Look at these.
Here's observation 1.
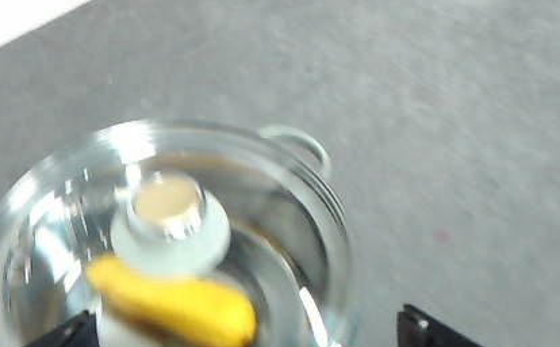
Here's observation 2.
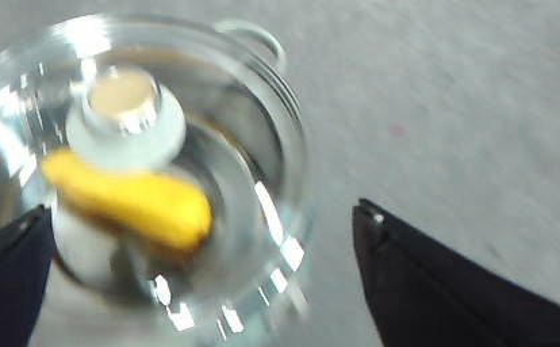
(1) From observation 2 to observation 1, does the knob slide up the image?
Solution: no
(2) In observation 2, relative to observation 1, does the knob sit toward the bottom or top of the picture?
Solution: top
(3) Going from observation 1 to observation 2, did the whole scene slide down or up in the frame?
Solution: up
